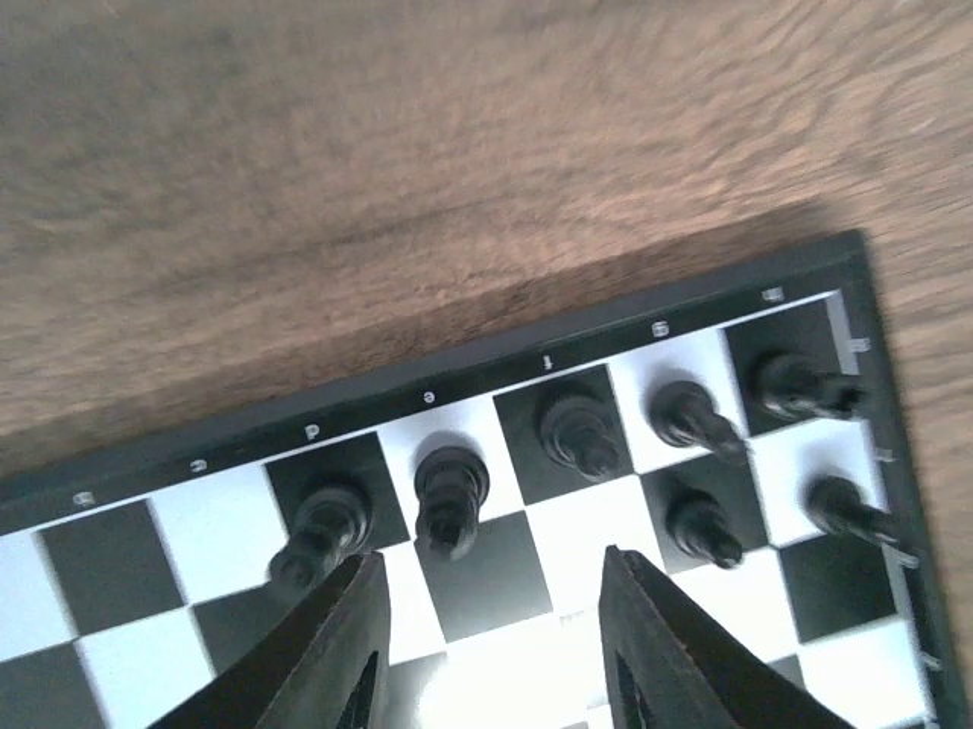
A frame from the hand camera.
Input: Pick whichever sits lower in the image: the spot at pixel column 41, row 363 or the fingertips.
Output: the fingertips
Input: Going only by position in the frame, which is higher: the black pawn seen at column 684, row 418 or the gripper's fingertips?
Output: the black pawn seen at column 684, row 418
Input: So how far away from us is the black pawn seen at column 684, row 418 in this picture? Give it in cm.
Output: 14.2 cm
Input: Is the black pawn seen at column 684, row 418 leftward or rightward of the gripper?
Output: right
